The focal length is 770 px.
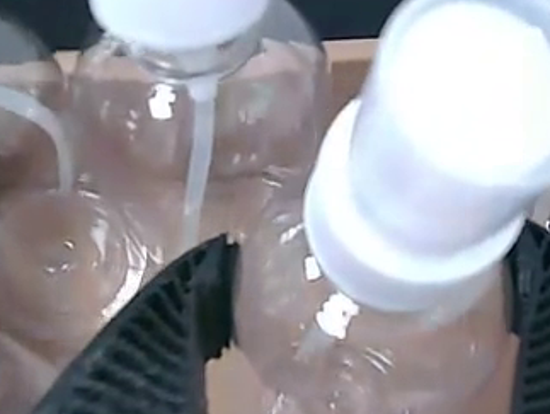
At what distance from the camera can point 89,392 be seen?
0.318 feet

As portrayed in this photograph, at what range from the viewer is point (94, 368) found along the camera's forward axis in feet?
0.326

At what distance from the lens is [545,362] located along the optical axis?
0.099m

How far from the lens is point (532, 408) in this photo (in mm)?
94

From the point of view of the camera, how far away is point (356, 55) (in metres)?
0.181

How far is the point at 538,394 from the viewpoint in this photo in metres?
0.096

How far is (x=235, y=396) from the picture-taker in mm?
185
